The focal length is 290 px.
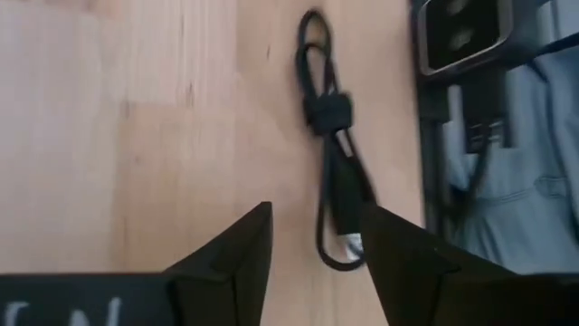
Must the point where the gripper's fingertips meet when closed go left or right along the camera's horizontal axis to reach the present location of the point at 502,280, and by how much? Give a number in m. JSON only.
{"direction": "right", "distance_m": 0.022}

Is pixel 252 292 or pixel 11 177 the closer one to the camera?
pixel 252 292

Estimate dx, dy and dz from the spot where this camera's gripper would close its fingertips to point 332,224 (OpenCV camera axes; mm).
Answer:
(10, 10, 38)

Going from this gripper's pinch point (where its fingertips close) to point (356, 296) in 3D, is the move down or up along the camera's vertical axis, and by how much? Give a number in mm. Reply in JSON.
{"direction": "down", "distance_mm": 49}

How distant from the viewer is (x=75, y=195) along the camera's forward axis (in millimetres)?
112

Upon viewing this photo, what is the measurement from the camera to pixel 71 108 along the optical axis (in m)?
0.115

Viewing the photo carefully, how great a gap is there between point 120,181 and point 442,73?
6.74 inches

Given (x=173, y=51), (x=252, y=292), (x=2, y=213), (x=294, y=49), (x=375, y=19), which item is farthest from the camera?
(x=375, y=19)

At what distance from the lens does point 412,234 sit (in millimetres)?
78

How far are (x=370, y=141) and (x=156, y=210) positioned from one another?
11.4 centimetres

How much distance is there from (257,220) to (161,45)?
0.312 ft

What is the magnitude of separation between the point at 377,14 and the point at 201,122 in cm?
12.7

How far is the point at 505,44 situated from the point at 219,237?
150 millimetres

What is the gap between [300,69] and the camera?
0.148m

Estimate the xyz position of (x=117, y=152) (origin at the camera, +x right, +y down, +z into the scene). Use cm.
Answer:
(-7.2, -0.5, 11.9)

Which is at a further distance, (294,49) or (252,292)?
(294,49)

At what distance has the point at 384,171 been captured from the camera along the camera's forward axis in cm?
16.6

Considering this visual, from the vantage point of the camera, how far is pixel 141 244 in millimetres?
119

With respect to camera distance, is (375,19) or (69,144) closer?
(69,144)

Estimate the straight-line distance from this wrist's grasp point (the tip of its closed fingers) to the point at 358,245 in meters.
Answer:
0.052

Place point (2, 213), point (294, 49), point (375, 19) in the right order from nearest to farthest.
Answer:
1. point (2, 213)
2. point (294, 49)
3. point (375, 19)

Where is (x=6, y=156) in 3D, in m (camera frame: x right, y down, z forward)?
(-0.105, -0.003, 0.106)

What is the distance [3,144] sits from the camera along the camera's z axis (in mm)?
106

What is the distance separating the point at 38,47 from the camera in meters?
0.113

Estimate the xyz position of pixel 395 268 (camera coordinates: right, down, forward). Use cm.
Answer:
(2.8, 2.7, 7.8)

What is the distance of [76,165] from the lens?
11.4cm

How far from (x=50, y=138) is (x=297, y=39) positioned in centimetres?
11.9
